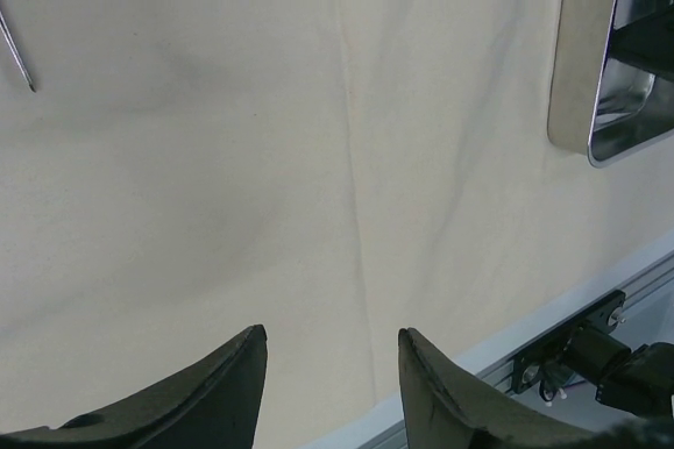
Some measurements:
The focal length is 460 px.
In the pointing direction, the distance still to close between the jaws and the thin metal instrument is 107 mm.
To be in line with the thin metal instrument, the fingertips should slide 133 mm left.
